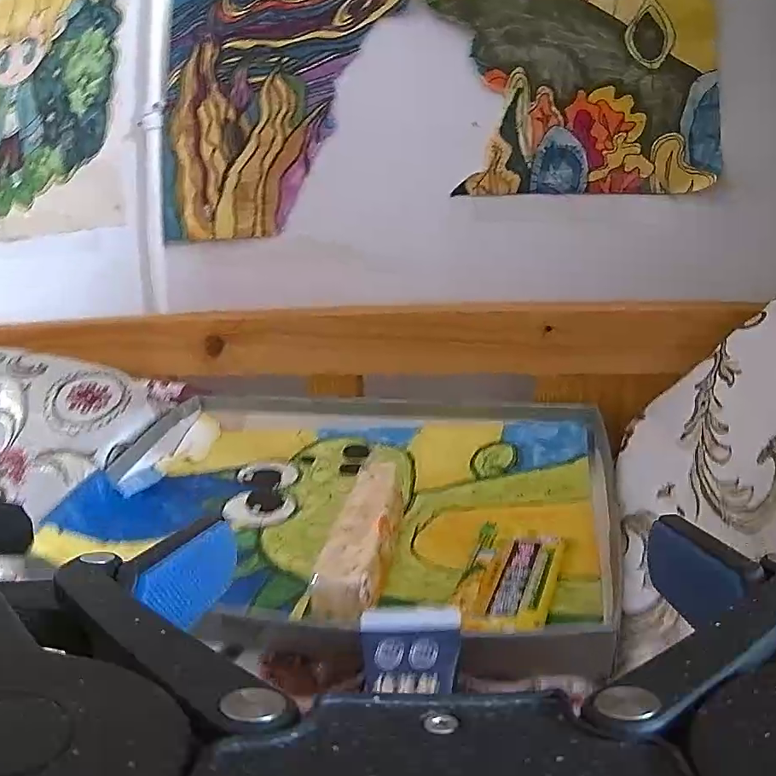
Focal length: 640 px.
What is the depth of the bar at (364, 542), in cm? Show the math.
Real size ≈ 3.7 cm
Opposite edges: (328, 532), (391, 551)
Size in the image = sqrt((391 - 328)^2 + (551 - 532)^2) = 66 px
Depth = focal length * real size / size in the image = 640 * 3.7 / 66 = 35.9 cm
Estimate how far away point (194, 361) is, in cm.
54.4
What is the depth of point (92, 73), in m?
0.565
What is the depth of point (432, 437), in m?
0.508
